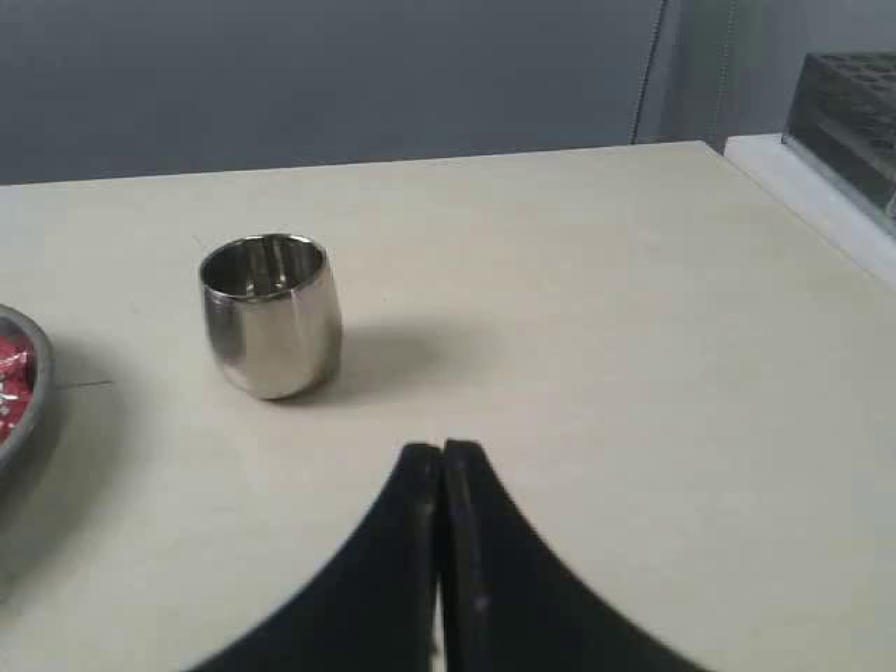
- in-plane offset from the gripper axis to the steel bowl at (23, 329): left by 23 centimeters and down by 7 centimeters
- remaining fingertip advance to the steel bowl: 26 centimeters
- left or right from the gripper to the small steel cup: left
